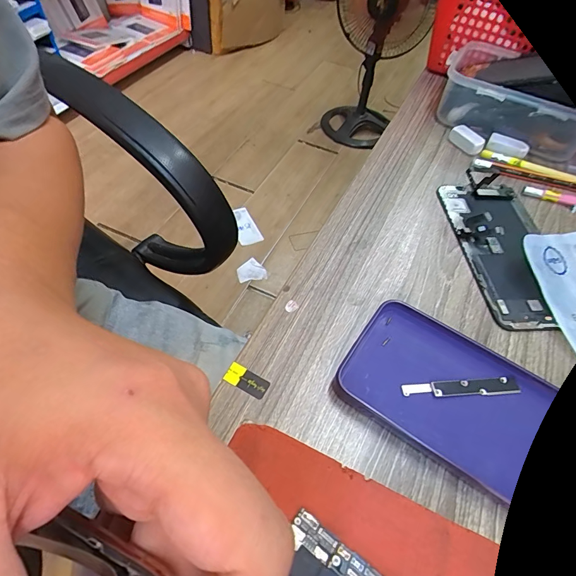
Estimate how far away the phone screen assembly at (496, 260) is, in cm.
27.0
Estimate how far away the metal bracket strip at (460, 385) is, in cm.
20.7
